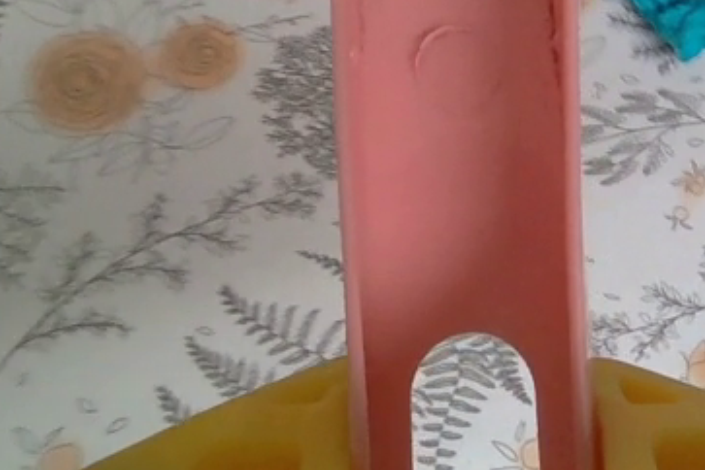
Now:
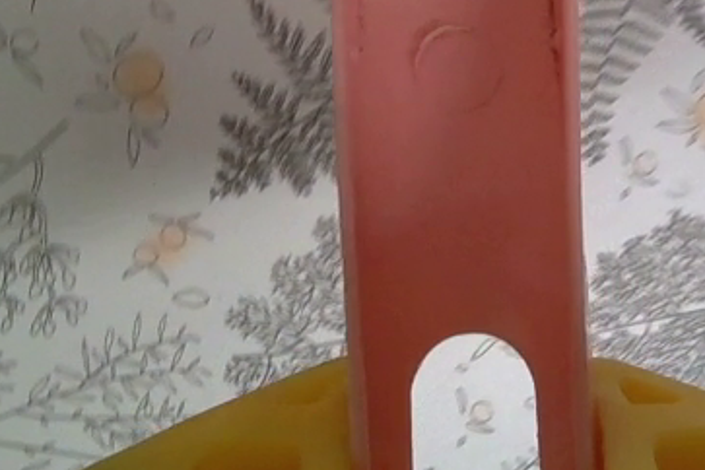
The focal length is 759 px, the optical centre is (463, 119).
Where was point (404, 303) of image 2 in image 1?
moved
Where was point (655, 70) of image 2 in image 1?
[485, 426]
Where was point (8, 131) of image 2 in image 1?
out of view
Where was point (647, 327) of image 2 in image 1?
out of view
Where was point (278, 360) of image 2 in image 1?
out of view
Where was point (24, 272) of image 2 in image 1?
out of view
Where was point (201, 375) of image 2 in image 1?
out of view
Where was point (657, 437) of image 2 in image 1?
on the gripper
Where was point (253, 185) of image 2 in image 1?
out of view
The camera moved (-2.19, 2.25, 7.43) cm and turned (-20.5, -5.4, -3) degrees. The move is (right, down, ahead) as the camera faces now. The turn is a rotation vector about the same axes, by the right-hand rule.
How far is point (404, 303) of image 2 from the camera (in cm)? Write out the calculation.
Same point in image 1: it moved, so can't triangulate
Depth by eye ≈ 8.0 cm
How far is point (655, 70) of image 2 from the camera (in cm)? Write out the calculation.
Same point in image 1: (485, 426)
Lens distortion: small
Corrected for the turn = (485, 426) rotated by (20.5, 5.4, 3) degrees = (545, 143)
Shift in x = 545 − 655 = -110 px
Pixels from centre = 545 − 463 = 82 px
Depth = (focal length × move right − pixels from centre × move ahead) ÷ shift = (759 × (-2.19) − 82 × 7.43) ÷ (-110) = (-1662.21 − 609.26) ÷ (-110) = -2271.47 ÷ (-110) = 20.6 cm
